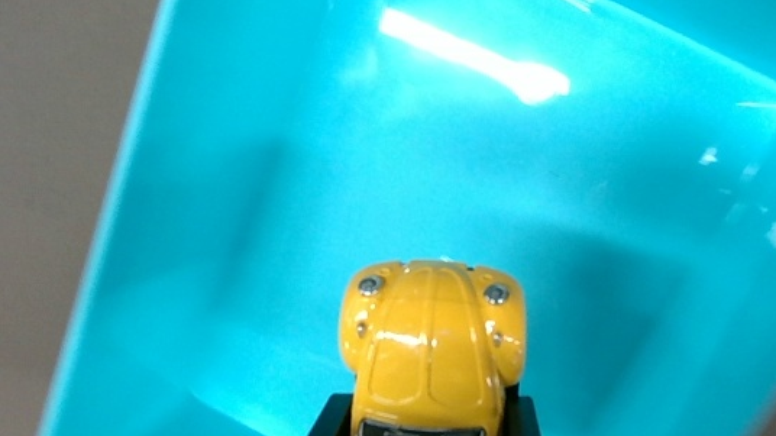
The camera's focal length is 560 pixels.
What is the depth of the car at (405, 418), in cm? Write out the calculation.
True size: about 3.5 cm
Edges: (352, 418), (501, 418)
Size in the image = 501 - 352 = 149 px
Depth = focal length * true size / size in the image = 560 * 3.5 / 149 = 13.2 cm
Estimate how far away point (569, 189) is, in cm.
27.7
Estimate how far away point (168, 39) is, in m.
0.19
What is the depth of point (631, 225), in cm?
27.7
